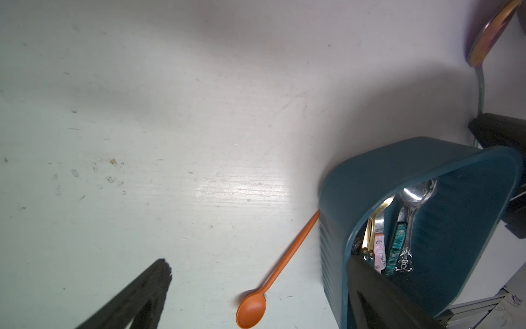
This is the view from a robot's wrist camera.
<question>Report the horizontal and vertical correction that brings the gripper in line with the orange spoon located at column 251, row 311. Reply in plain English.</question>
<answer>Approximately 1.3 cm left and 18.6 cm down.</answer>
<question>How far forward along the tool axis does the teal storage box located at column 446, row 257 sit relative to the gripper's fingertips? Reply in plain English.</question>
<answer>Approx. 10.0 cm.</answer>
<question>Relative to the hand, does the teal storage box located at column 446, row 257 fall on the left or right? Reply in plain English.</question>
<answer>Confirmed: right.</answer>
<question>How far does the arm still need to advance before the fingertips are even with the orange spoon located at column 251, row 311? Reply in plain English.</question>
<answer>Roughly 7.2 cm ahead of the tips.</answer>
